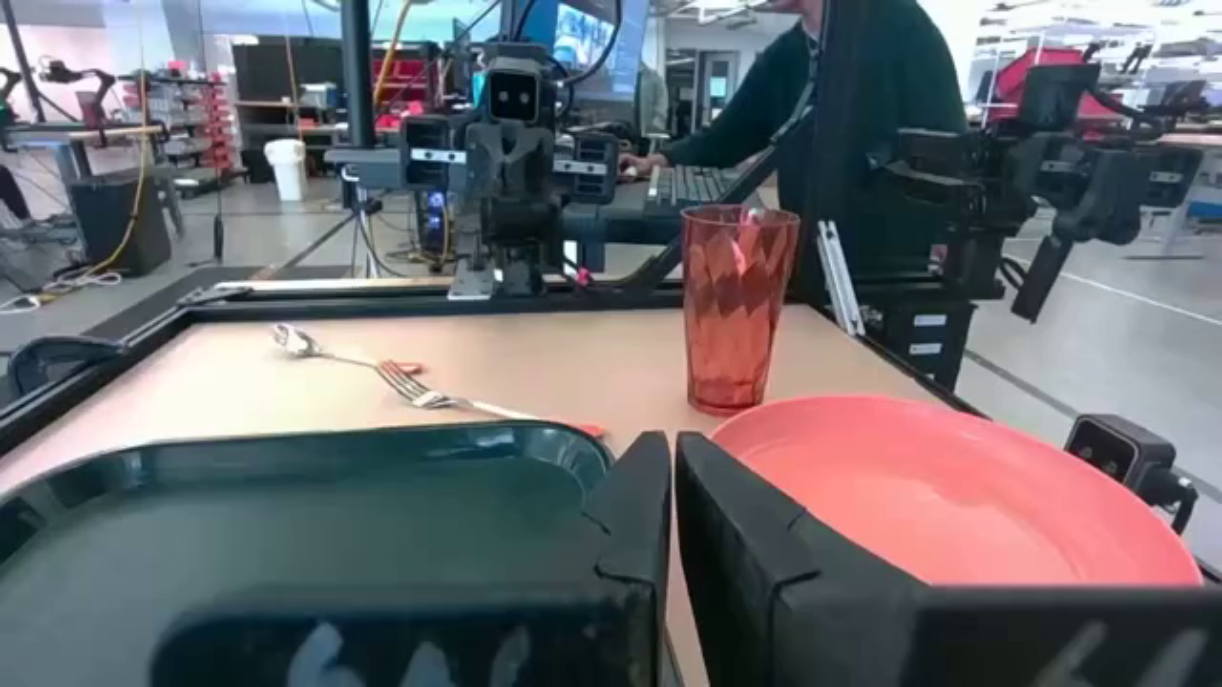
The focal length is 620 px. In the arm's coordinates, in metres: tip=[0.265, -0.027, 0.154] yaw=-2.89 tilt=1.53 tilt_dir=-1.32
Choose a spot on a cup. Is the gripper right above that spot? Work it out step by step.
Cup: pixel (739, 239)
Going straight down, the gripper lands: below the image
Gap right in the image ≈ 0.078 m
Gap up in the image ≈ 0.343 m
Image right, in the arm's axes = (cos(yaw), sin(yaw)) = (cos(-2.89), sin(-2.89)) = (-0.969, -0.249)
Image up, in the arm's axes = (-sin(yaw), cos(yaw)) = (0.249, -0.969)
Move = gap right * image right + gap up * image up = 0.078 * (-0.969, -0.249) + 0.343 * (0.249, -0.969) = (0.010, -0.352) m
Target = tip + move = (0.265, -0.027) + (0.010, -0.352) = (0.275, -0.379) m
Distance to move = sqrt(0.010^2 + (-0.352)^2) = 0.352 m
Lined up (within 0.02 m)? 0.352 >= 0.02, so no
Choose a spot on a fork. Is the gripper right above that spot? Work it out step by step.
Fork: pixel (422, 397)
Going straight down, the gripper lands: below the image
Gap right in the image ≈ -0.169 m
Gap up in the image ≈ 0.369 m
Image right, in the arm's axes = (cos(yaw), sin(yaw)) = (cos(-2.89), sin(-2.89)) = (-0.969, -0.249)
Image up, in the arm's axes = (-sin(yaw), cos(yaw)) = (0.249, -0.969)
Move = gap right * image right + gap up * image up = -0.169 * (-0.969, -0.249) + 0.369 * (0.249, -0.969) = (0.256, -0.315) m
Target = tip + move = (0.265, -0.027) + (0.256, -0.315) = (0.521, -0.342) m
Distance to move = sqrt(0.256^2 + (-0.315)^2) = 0.406 m
Lined up (within 0.02 m)? 0.406 >= 0.02, so no
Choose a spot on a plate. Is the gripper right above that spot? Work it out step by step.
Plate: pixel (965, 499)
Going straight down, the gripper lands: below the image
Gap right in the image ≈ 0.219 m
Gap up in the image ≈ 0.238 m
Image right, in the arm's axes = (cos(yaw), sin(yaw)) = (cos(-2.89), sin(-2.89)) = (-0.969, -0.249)
Image up, in the arm's axes = (-sin(yaw), cos(yaw)) = (0.249, -0.969)
Move = gap right * image right + gap up * image up = 0.219 * (-0.969, -0.249) + 0.238 * (0.249, -0.969) = (-0.153, -0.285) m
Target = tip + move = (0.265, -0.027) + (-0.153, -0.285) = (0.112, -0.312) m
Distance to move = sqrt((-0.153)^2 + (-0.285)^2) = 0.323 m
Lined up (within 0.02 m)? 0.323 >= 0.02, so no
